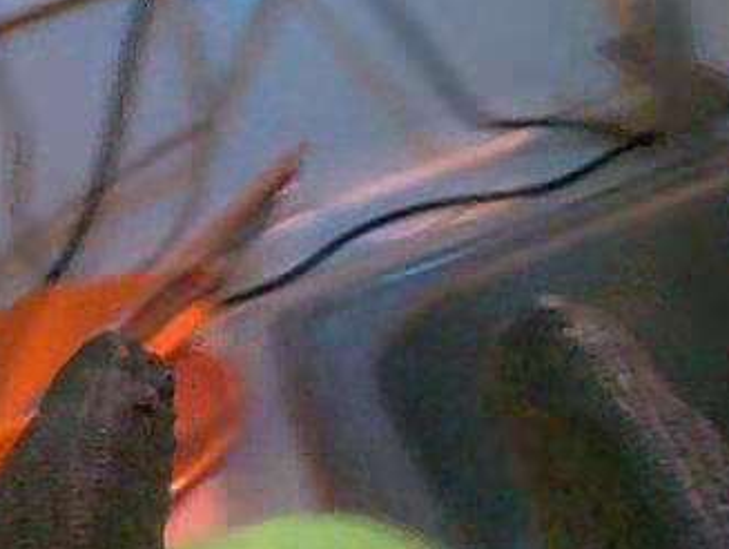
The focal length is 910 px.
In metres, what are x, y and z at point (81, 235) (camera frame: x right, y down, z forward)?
(-0.153, -0.020, 0.481)

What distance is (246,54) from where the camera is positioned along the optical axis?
536mm

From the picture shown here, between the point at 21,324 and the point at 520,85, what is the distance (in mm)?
325

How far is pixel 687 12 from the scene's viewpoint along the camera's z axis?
0.594 metres

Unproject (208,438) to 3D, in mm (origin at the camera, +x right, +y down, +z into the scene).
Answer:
(-64, 68, 369)

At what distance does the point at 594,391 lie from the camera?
0.084m

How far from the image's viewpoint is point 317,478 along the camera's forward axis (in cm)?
32.2

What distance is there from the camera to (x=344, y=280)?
0.530 m

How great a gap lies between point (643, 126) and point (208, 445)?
0.341 m

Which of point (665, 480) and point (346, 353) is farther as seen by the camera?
point (346, 353)

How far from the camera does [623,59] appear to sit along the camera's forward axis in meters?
0.503

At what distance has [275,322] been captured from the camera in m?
0.493

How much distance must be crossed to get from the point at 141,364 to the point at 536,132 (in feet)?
1.648

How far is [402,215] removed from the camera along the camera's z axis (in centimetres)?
56.8

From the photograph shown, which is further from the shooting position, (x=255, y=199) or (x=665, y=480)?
(x=255, y=199)

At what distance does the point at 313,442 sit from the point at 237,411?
0.059m

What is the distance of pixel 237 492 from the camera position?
1.082 ft

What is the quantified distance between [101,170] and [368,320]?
0.597 feet

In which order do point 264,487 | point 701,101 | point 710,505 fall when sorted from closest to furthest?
point 710,505 → point 264,487 → point 701,101

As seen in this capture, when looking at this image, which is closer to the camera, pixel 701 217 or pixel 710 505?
pixel 710 505

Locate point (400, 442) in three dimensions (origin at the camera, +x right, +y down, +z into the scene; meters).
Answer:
(0.013, 0.063, 0.337)

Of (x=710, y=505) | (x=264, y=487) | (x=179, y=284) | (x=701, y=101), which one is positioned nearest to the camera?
(x=710, y=505)

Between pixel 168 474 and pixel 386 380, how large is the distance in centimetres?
32.7
